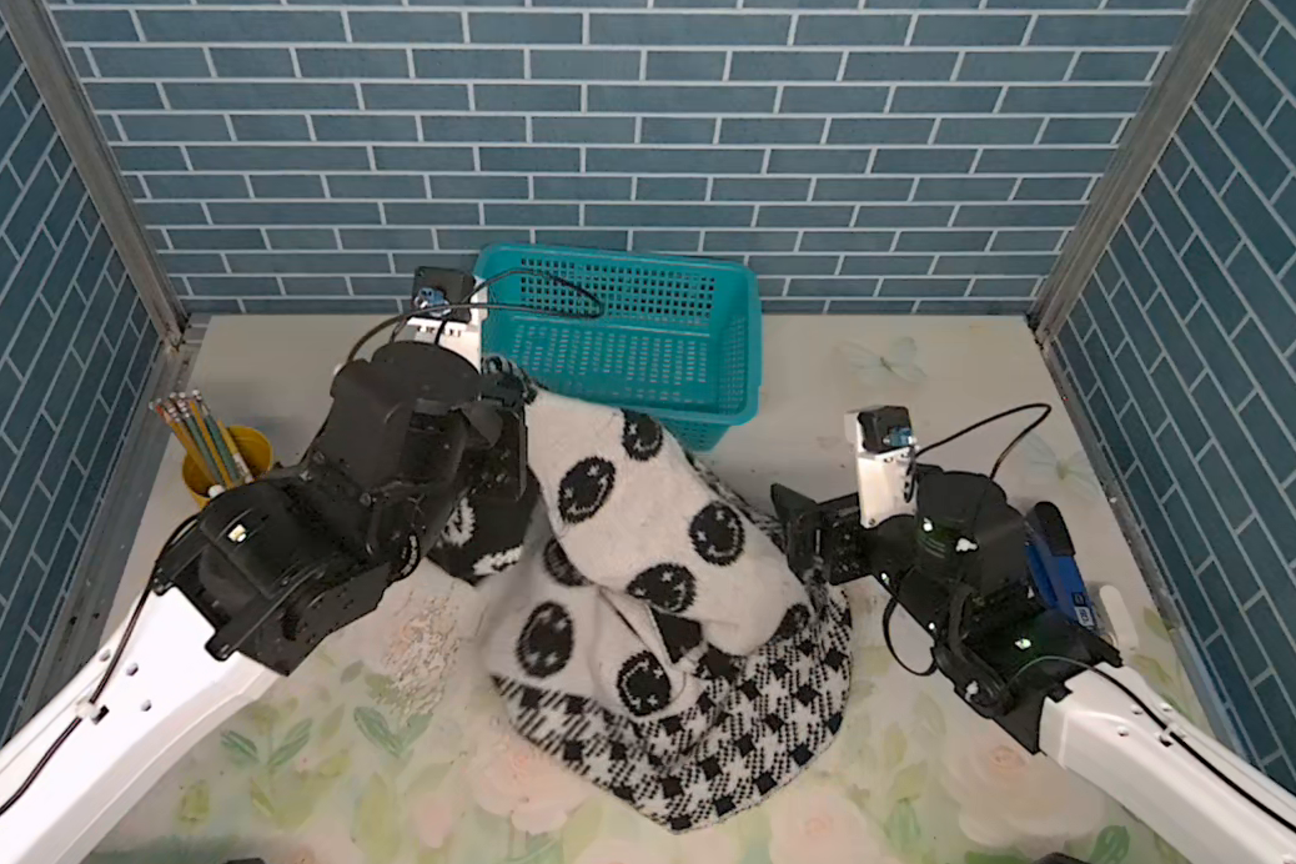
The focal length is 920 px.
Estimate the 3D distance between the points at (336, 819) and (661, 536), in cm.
39.2
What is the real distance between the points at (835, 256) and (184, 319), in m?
0.877
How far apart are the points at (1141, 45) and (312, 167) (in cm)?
92.3
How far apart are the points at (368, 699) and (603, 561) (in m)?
0.296
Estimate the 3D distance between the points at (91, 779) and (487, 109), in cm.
80.4
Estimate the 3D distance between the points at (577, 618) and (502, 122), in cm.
55.6
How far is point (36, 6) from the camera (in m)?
0.917
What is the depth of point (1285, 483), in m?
0.855
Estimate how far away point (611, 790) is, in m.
0.813
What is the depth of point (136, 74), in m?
0.986
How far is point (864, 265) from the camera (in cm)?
120.2
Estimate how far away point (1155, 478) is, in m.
1.052
